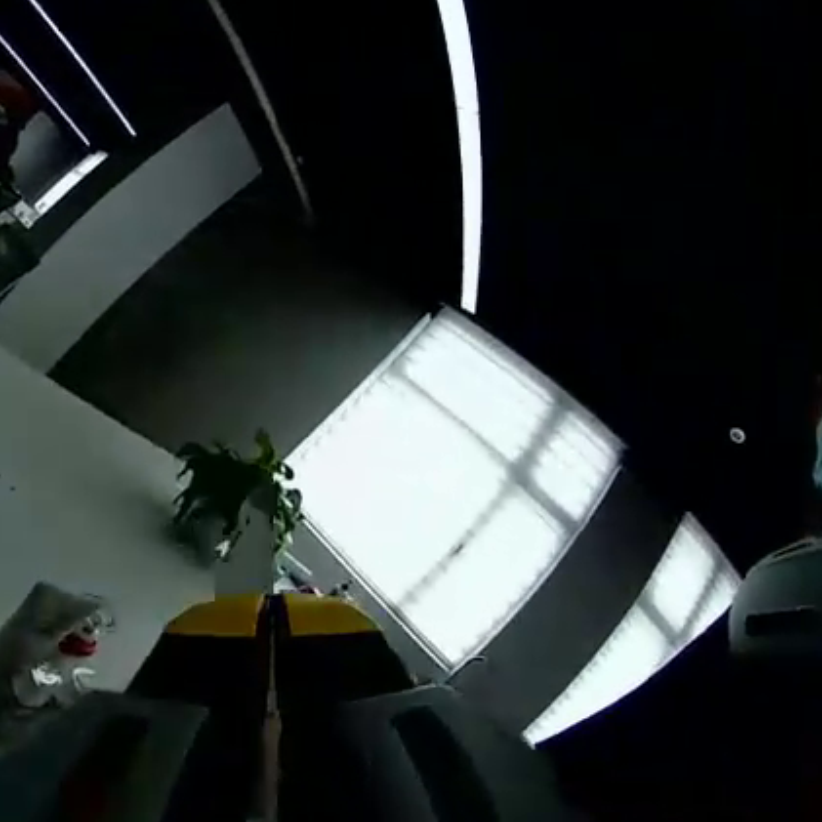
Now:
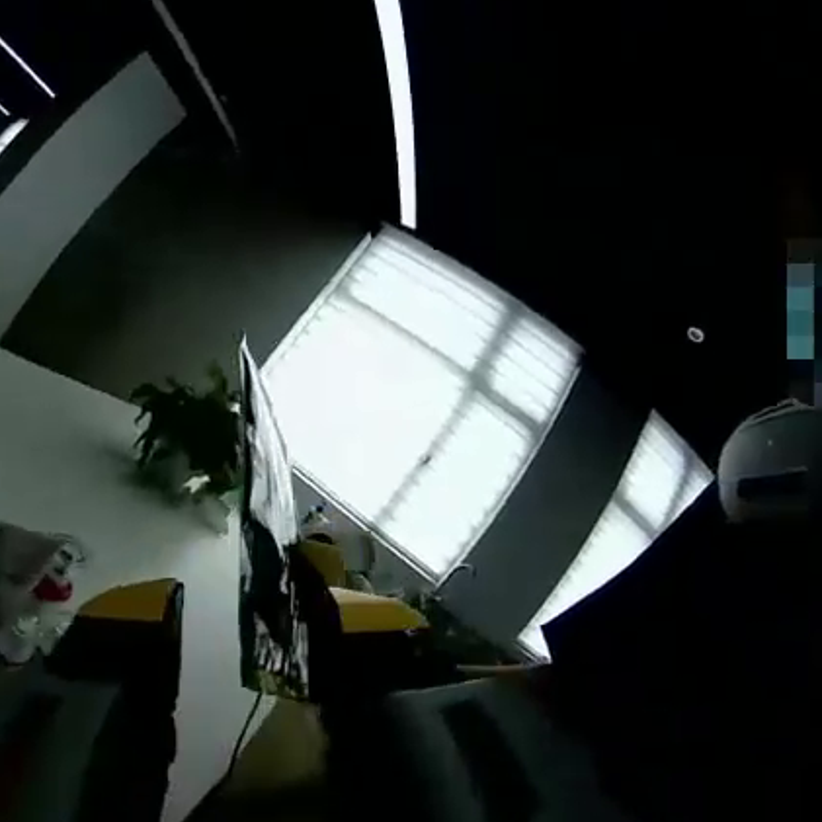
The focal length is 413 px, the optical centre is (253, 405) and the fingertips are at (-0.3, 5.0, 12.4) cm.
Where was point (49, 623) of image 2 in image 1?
[70, 675]
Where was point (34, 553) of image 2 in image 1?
[66, 611]
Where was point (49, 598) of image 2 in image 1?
[73, 653]
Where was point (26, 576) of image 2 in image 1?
[54, 630]
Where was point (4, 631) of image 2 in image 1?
[23, 676]
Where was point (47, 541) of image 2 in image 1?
[80, 602]
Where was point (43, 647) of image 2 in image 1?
[59, 695]
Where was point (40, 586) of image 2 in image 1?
[65, 641]
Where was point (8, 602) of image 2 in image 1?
[31, 649]
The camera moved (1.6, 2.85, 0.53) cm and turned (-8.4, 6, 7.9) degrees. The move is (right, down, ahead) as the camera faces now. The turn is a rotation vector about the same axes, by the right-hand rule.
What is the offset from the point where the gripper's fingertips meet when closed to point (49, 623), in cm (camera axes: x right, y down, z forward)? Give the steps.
Same point in image 1: (70, 675)
Lens distortion: too large to triangulate
Estimated depth ≈ 27.8 cm
Right of the camera ≈ -17.0 cm
Down from the camera ≈ 18.2 cm
Offset = (right, down, depth) - fingertips = (-17.0, 18.2, 27.8) - (-0.3, 5.0, 12.4) = (-16.7, 13.2, 15.4) cm
Between the fingers? no
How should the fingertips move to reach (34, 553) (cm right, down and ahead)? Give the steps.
Same point in image 1: (66, 611)
Lens distortion: too large to triangulate
Estimated depth ≈ 26.3 cm
Right of the camera ≈ -16.5 cm
Down from the camera ≈ 11.1 cm
Offset = (right, down, depth) - fingertips = (-16.5, 11.1, 26.3) - (-0.3, 5.0, 12.4) = (-16.2, 6.1, 13.9) cm
Between the fingers? no
